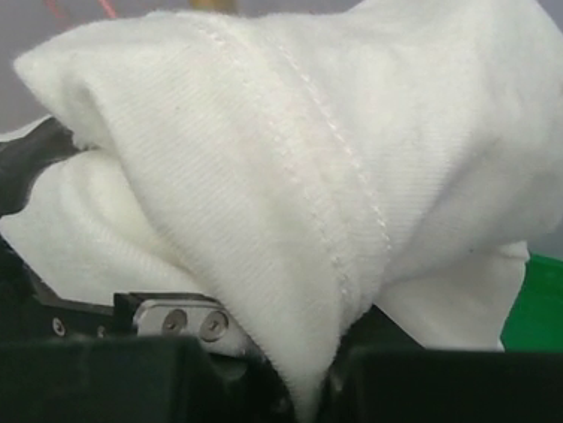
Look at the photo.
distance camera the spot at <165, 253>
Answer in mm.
Somewhere near 78 mm.

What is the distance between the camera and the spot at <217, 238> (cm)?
Roughly 7.3 cm.

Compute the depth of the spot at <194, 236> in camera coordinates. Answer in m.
The depth is 0.073 m.

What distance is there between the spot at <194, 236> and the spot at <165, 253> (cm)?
Best guess: 0.7 cm.

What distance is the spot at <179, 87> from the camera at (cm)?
Its depth is about 7.4 cm.

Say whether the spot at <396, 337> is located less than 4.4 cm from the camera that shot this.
No

